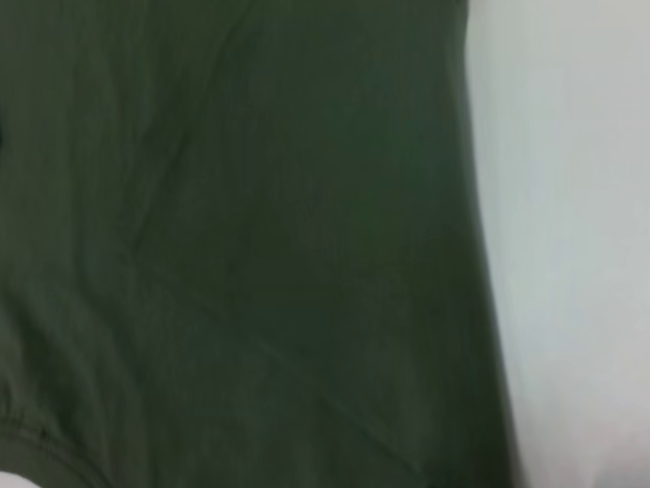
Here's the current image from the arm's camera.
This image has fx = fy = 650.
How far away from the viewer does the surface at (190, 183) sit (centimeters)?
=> 29.0
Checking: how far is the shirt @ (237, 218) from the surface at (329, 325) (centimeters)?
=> 6.3
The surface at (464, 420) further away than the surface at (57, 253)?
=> No.
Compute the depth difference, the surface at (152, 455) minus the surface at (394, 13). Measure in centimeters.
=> 4.7
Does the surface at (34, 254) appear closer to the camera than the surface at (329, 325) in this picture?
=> No.
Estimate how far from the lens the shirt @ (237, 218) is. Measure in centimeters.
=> 27.4
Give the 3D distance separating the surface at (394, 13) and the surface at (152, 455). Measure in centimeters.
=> 21.0
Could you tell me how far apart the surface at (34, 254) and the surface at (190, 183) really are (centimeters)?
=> 11.1
